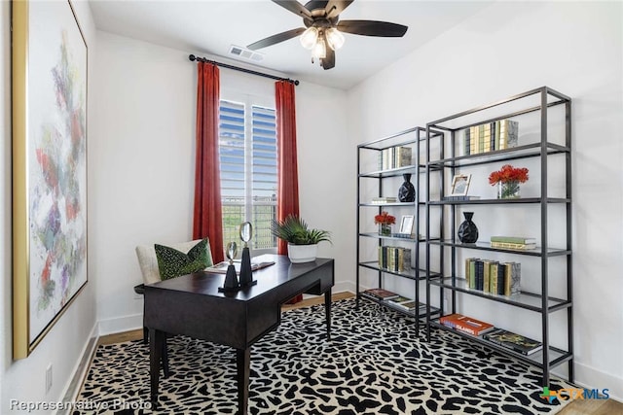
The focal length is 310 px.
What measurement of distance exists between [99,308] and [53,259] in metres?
1.73

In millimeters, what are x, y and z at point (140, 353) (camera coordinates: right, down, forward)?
(-1393, 1190, 2529)

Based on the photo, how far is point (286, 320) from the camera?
3219 mm

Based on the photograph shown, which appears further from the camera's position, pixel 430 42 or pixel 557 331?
pixel 430 42

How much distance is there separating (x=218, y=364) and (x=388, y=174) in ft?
8.61

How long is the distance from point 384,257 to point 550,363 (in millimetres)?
1645

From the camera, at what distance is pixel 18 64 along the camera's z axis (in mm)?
1176

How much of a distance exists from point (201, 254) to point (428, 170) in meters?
2.22

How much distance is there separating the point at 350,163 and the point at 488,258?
7.39 ft

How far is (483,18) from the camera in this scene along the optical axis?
271 centimetres

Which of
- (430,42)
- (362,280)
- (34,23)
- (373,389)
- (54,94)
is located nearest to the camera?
(34,23)

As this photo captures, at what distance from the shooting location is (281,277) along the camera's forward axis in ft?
6.92

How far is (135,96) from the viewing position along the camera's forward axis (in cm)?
315

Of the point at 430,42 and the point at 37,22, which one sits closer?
the point at 37,22

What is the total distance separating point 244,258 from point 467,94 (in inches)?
98.0

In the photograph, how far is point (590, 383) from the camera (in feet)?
6.71

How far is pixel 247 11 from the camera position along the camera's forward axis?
270 centimetres

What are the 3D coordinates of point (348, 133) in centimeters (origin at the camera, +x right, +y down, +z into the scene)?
(53, -107, 449)

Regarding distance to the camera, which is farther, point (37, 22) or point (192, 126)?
point (192, 126)

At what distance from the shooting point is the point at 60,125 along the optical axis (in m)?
1.69

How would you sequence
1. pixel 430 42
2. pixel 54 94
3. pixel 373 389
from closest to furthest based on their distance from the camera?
pixel 54 94, pixel 373 389, pixel 430 42

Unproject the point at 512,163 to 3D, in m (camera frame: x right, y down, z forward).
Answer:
(1.63, -0.36, 2.52)

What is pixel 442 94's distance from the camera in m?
3.11
